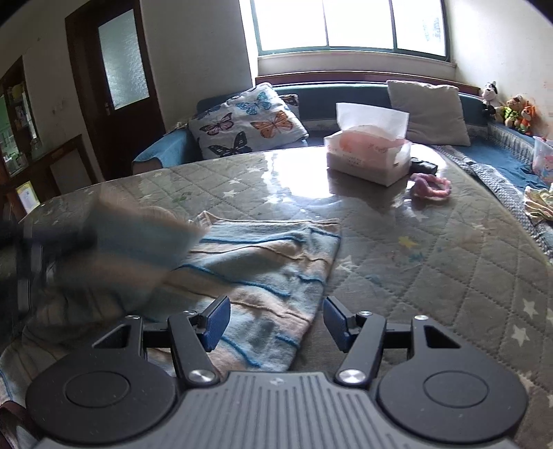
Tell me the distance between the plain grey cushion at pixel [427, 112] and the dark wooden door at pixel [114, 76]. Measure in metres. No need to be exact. approx 2.73 m
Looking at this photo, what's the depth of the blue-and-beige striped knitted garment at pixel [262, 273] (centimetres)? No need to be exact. Approximately 24 cm.
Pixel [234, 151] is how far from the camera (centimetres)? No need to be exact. It's 136 cm away.
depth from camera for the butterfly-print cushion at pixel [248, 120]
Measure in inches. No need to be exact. The depth is 54 in.
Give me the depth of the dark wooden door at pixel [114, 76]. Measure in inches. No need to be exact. Somewhere near 69 in.
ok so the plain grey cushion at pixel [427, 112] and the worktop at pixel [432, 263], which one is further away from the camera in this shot Looks like the plain grey cushion.
